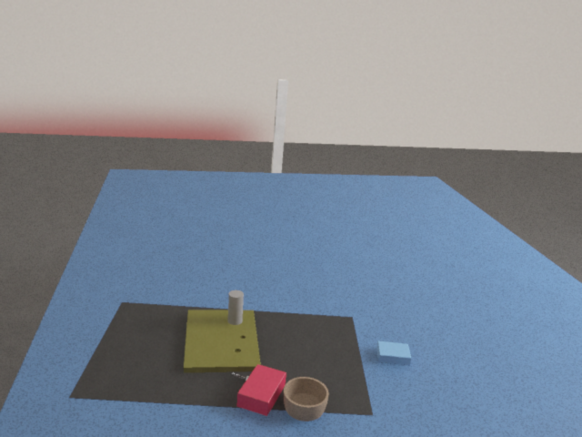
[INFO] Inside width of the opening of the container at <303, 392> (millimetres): 60 mm
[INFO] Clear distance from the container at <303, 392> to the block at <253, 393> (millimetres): 10 mm
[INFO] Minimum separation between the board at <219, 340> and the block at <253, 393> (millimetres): 14 mm
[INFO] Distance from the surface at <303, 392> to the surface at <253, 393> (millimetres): 86 mm
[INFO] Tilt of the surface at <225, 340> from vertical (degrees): 90 deg
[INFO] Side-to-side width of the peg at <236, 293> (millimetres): 26 mm
